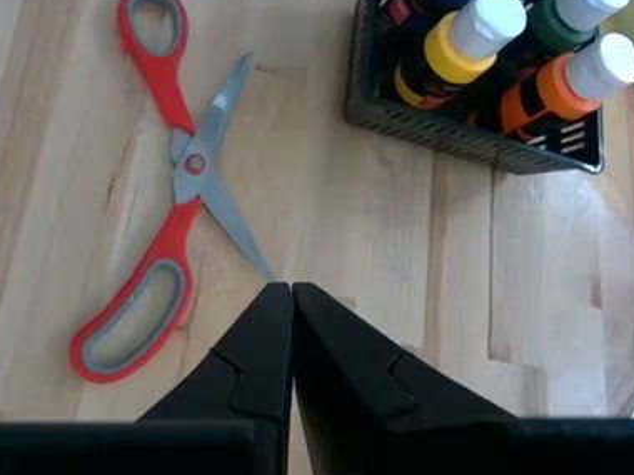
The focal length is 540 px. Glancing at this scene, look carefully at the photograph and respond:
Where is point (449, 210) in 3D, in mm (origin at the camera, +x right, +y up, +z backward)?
(79, 17, -344)

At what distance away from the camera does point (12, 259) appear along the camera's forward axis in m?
0.237

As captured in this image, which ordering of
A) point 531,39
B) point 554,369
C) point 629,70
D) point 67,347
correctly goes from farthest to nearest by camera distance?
point 554,369 > point 531,39 > point 629,70 > point 67,347

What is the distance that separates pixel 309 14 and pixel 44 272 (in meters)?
0.219

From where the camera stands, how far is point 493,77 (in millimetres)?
337

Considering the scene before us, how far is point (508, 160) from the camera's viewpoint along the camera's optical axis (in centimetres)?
34.0

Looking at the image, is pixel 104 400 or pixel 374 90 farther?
pixel 374 90

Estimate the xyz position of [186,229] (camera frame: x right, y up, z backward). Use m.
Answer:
(-0.067, 0.004, -0.269)

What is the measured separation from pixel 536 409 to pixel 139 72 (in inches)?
11.72

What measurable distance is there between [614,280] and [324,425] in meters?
0.354

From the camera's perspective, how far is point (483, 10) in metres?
0.248

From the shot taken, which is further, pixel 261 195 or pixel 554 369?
pixel 554 369

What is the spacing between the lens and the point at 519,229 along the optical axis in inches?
14.27

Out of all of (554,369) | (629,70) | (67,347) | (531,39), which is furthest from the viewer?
(554,369)

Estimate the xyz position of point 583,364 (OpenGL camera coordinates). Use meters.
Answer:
(0.163, -0.078, -0.359)

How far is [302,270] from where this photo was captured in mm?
296

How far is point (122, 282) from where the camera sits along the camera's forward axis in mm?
256

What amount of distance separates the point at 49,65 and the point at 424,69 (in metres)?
0.193

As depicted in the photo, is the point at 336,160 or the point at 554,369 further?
the point at 554,369

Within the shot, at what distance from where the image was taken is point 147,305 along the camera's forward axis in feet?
0.848

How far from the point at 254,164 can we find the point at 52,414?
0.160 metres

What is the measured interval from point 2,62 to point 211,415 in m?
0.266

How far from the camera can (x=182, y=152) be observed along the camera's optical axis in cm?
27.9
